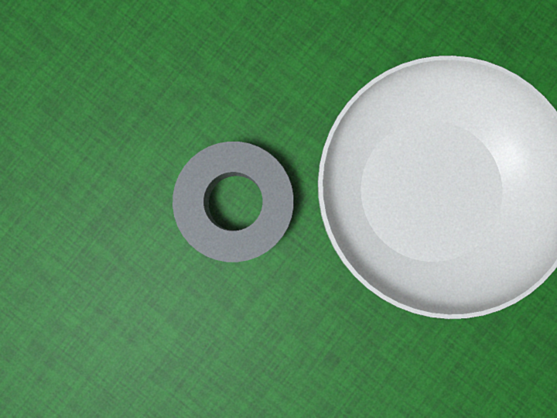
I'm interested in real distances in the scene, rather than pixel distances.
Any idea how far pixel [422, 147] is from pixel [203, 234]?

13.3 centimeters.

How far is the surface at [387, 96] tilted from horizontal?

43 deg.

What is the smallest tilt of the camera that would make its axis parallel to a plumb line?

3 deg.

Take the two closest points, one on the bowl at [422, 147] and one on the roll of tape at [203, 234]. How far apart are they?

1.5 centimeters.

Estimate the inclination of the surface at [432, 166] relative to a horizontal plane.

0 deg.

